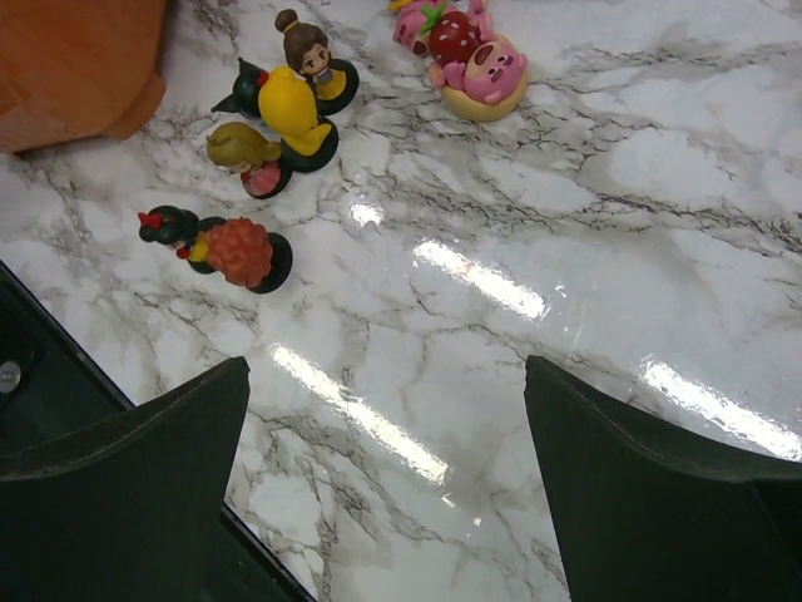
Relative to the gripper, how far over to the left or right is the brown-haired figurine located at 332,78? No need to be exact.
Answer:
Left by 4 cm
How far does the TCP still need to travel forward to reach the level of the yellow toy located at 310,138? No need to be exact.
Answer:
23 cm
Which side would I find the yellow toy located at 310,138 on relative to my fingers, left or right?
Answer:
Left
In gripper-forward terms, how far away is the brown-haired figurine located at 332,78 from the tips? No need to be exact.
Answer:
27 cm
